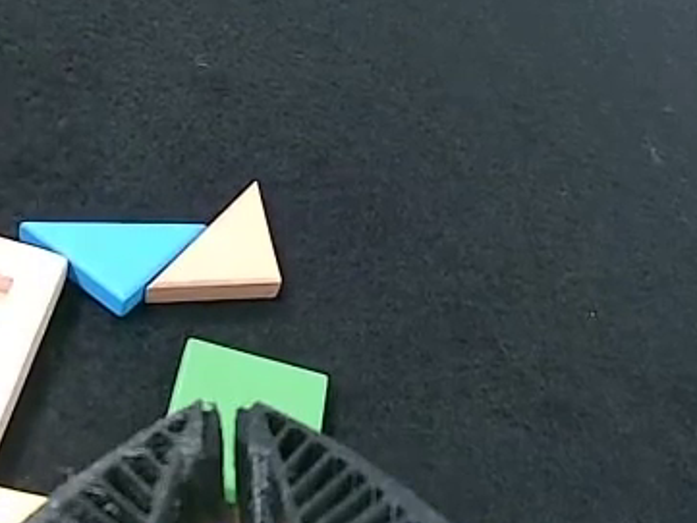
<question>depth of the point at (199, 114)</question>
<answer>approx. 0.25 metres</answer>
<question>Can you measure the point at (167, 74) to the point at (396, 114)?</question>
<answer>approx. 0.07 metres</answer>
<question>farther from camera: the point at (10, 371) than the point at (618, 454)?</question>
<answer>no</answer>
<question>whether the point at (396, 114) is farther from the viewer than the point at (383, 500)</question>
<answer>yes</answer>
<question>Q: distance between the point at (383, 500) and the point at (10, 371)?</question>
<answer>approx. 0.11 metres</answer>
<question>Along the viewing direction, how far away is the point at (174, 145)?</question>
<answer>approx. 0.24 metres</answer>
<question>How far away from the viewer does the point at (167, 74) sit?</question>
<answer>approx. 0.25 metres</answer>
